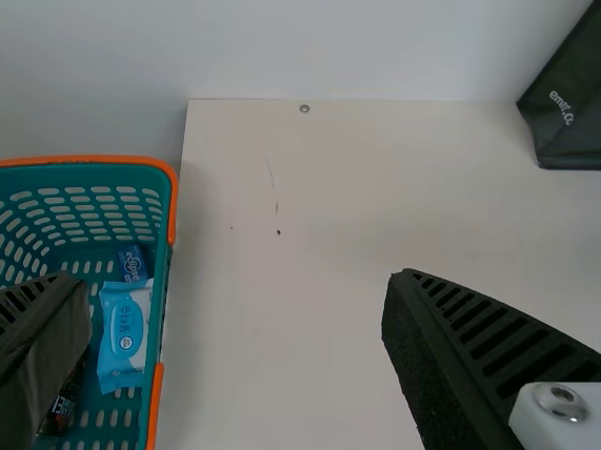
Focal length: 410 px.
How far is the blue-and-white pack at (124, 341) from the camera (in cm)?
56.1
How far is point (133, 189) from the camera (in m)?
0.531
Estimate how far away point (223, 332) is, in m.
0.450
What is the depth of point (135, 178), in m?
0.510
